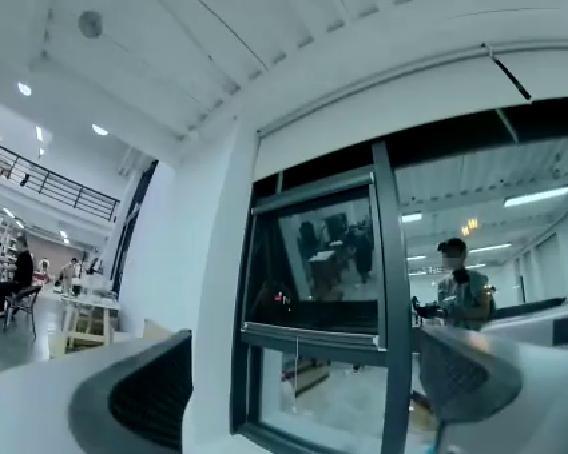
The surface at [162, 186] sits two hundred thirty-two centimetres from the camera.
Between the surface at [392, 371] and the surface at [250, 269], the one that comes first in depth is the surface at [392, 371].
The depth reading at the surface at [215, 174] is one hundred thirty-eight centimetres.
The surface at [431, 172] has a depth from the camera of two hundred eighteen centimetres.
